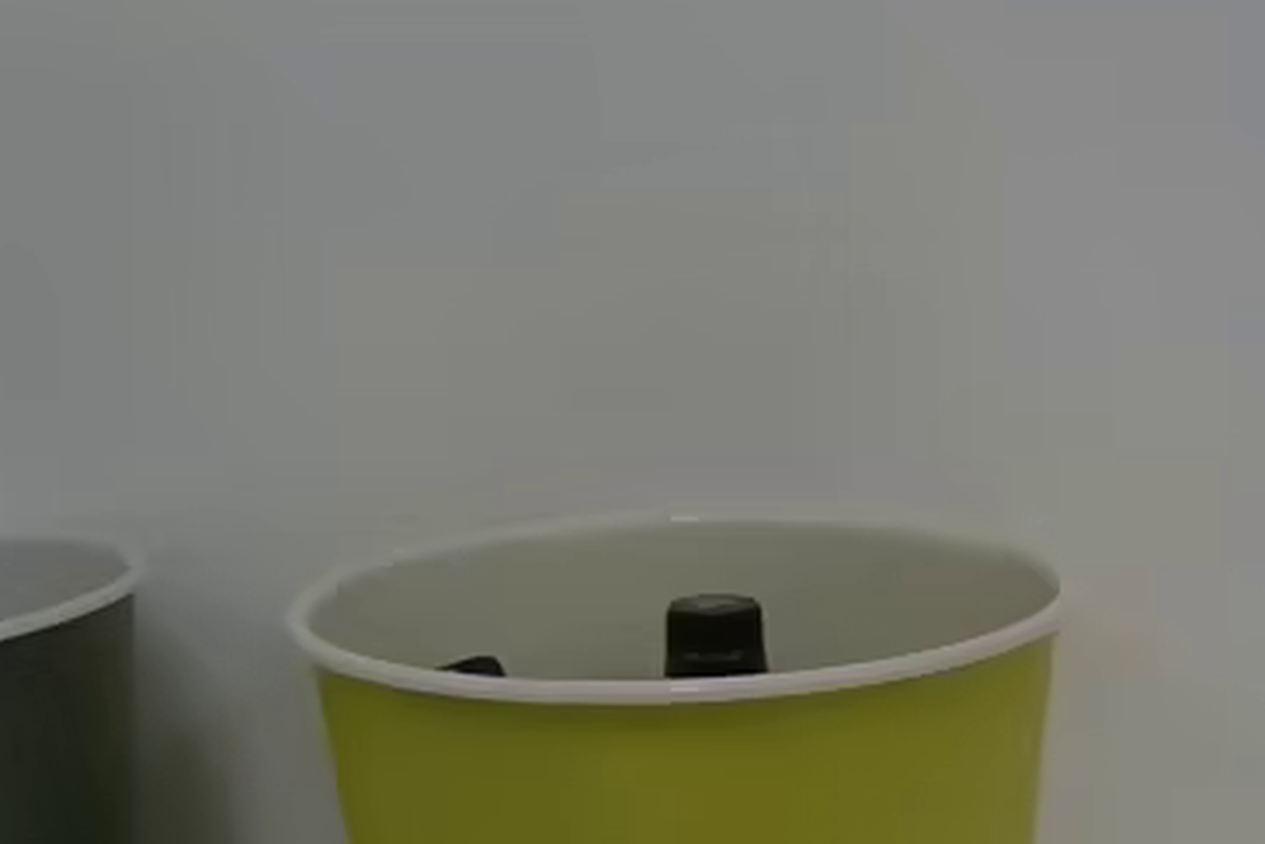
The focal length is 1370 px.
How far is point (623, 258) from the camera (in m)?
0.446
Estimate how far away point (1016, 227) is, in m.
0.438
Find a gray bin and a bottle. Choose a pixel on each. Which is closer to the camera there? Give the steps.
Gray bin: pixel (12, 699), depth ≈ 35.4 cm
Bottle: pixel (700, 640), depth ≈ 40.0 cm
Depths: 35.4 < 40.0
Closer: gray bin
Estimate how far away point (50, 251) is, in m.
0.455
